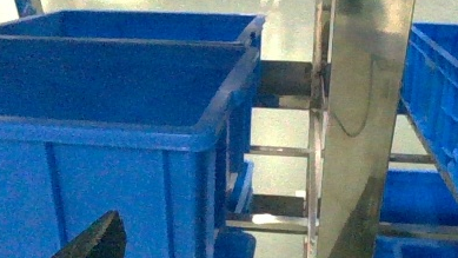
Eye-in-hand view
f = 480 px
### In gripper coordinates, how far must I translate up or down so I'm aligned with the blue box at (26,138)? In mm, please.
145 mm down

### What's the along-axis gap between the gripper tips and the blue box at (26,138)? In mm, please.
about 244 mm

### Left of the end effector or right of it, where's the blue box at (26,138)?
left

